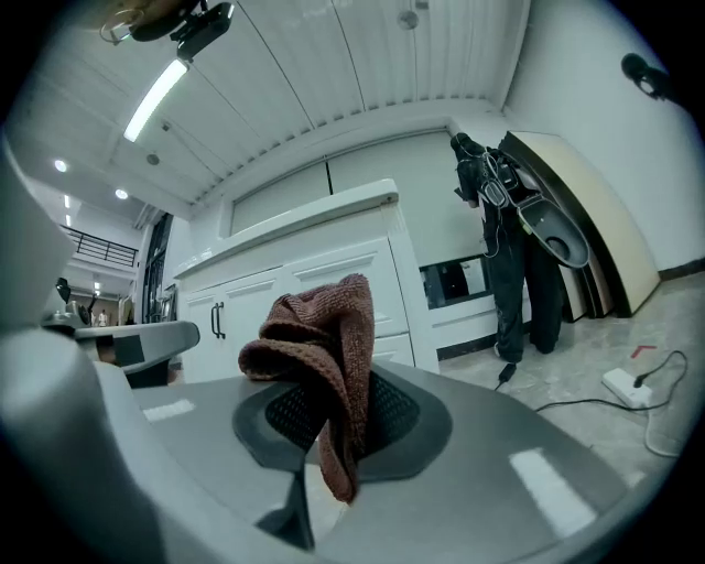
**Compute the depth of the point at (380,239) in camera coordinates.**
39.2 cm

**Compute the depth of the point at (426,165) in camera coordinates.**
164.0 cm

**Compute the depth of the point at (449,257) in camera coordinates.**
144.1 cm

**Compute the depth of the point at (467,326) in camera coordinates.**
110.1 cm

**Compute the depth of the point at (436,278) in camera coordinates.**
144.5 cm

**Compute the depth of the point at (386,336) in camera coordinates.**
35.5 cm

